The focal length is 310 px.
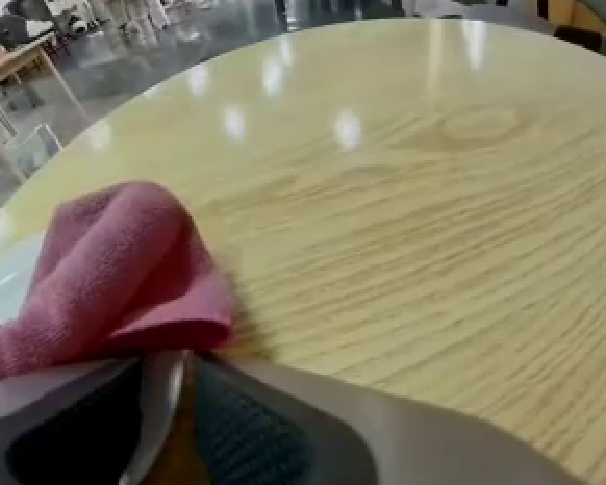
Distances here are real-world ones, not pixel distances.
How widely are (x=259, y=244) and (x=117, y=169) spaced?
0.13 m

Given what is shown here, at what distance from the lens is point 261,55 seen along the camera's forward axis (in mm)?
280

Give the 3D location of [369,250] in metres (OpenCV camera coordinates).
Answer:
(0.028, 0.004, 0.142)

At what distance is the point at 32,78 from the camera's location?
2.44 m

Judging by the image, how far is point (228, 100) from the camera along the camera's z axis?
23.1 cm

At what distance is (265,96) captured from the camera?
0.745 feet

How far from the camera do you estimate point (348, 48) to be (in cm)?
26.5

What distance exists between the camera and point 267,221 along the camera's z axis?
155 mm

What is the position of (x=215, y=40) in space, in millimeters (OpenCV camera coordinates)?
(-531, -1467, 1938)

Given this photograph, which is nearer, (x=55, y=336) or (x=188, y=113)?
(x=55, y=336)

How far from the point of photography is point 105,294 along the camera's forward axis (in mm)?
84

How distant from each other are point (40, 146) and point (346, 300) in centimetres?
231.1

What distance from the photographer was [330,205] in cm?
15.9

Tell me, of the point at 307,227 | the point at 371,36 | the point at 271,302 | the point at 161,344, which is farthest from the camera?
the point at 371,36

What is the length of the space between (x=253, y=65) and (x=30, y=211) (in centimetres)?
23.9

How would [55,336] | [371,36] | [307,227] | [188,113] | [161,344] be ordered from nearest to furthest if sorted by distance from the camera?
[55,336] → [161,344] → [307,227] → [188,113] → [371,36]

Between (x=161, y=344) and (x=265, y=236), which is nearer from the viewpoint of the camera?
(x=161, y=344)

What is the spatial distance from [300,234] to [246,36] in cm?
221.7

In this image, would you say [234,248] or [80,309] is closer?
[80,309]

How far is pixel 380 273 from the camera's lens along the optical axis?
136 millimetres

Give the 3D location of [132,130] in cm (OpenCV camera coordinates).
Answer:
(-13.7, -9.5, 22.1)

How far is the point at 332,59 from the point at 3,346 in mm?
295

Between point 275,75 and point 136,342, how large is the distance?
237mm
